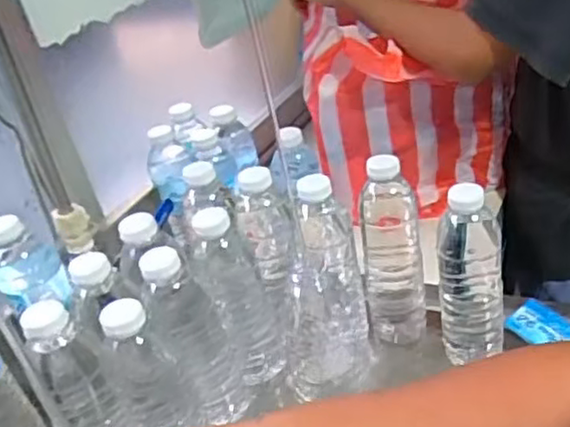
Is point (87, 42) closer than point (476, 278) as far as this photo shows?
No

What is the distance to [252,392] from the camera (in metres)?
0.701

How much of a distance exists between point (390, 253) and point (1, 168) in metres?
0.449

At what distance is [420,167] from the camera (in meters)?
0.929

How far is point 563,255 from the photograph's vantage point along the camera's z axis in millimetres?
933

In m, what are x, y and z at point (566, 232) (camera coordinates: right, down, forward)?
(0.398, 0.026, 0.910)

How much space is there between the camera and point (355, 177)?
37.27 inches

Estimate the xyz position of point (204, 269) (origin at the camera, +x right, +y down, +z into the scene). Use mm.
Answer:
(-70, 51, 615)

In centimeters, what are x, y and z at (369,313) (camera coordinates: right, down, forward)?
(8.9, 10.5, 70.1)

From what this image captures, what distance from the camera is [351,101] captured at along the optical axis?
0.900 meters

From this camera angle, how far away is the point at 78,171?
33.81 inches

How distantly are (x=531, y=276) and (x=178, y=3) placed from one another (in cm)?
63.2

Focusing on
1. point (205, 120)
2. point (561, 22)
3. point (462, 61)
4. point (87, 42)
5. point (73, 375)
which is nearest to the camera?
point (73, 375)

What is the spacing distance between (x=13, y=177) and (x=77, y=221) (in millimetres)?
192

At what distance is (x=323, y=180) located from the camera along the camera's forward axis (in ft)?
2.039

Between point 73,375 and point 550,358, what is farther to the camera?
point 73,375

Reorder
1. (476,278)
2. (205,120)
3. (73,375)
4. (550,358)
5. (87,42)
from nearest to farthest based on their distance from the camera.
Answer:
(550,358) → (73,375) → (476,278) → (87,42) → (205,120)

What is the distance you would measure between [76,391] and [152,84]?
52.2 centimetres

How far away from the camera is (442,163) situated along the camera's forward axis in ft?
3.052

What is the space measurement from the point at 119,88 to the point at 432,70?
1.301 feet

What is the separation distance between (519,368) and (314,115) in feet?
1.956

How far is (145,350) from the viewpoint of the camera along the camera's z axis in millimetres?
571

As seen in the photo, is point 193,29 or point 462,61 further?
point 193,29
